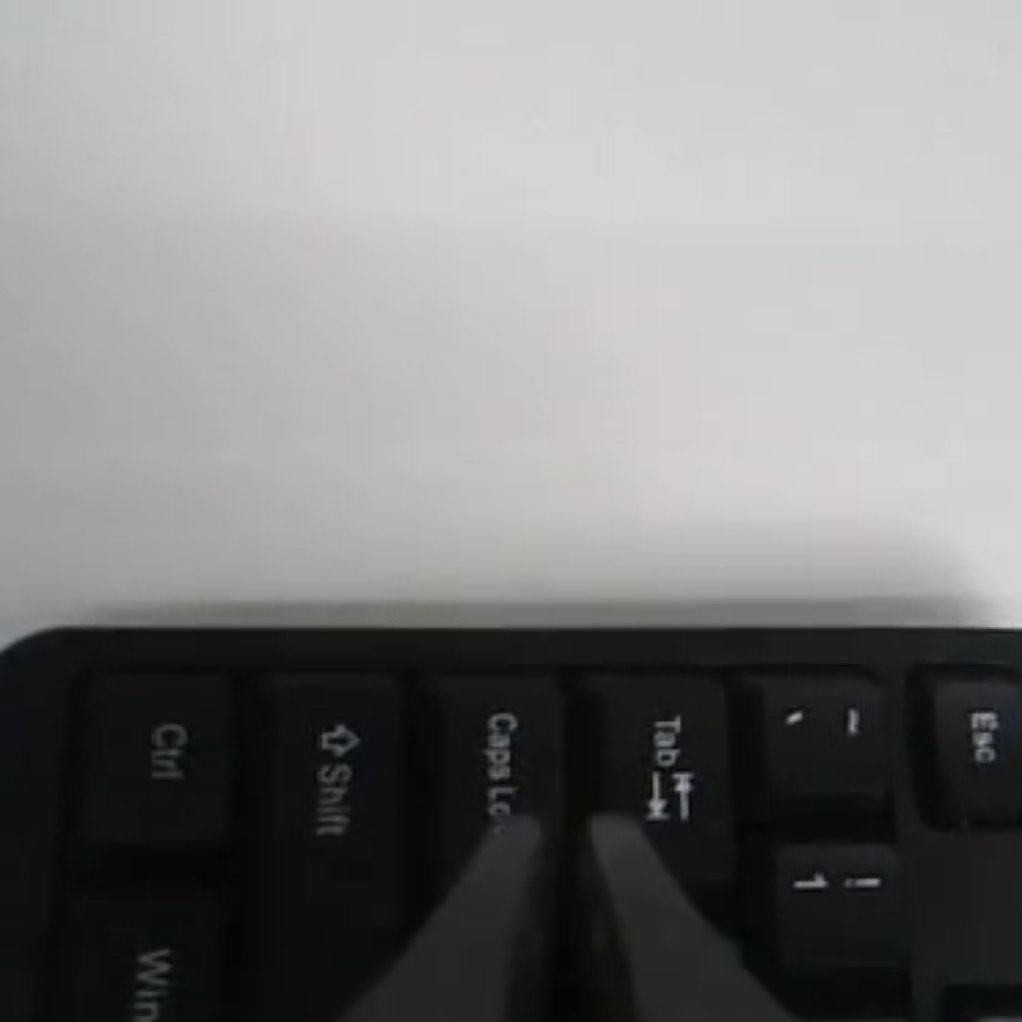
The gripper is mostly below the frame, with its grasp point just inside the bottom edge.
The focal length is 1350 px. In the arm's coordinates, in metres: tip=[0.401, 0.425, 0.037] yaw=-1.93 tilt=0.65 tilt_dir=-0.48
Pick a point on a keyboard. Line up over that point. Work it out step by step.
Keyboard: at (196, 833)
Spot straight below the gripper: (511, 991)
Error right in the picture ~ -0.037 m
Error up in the picture ~ 0.016 m
Picture right, in the arm's axes = (cos(yaw), sin(yaw)) = (cos(-1.93), sin(-1.93)) = (-0.352, -0.936)
Picture up, in the arm's axes = (-sin(yaw), cos(yaw)) = (0.936, -0.352)
Move = error right * picture right + error up * picture up = -0.037 * (-0.352, -0.936) + 0.016 * (0.936, -0.352) = (0.028, 0.029) m
Target = tip + move = (0.401, 0.425) + (0.028, 0.029) = (0.429, 0.454) m
Length of the move = sqrt(0.028**2 + 0.029**2) = 0.040 m
Lined up to begin with (within 0.02 m)? 0.040 >= 0.02, so no
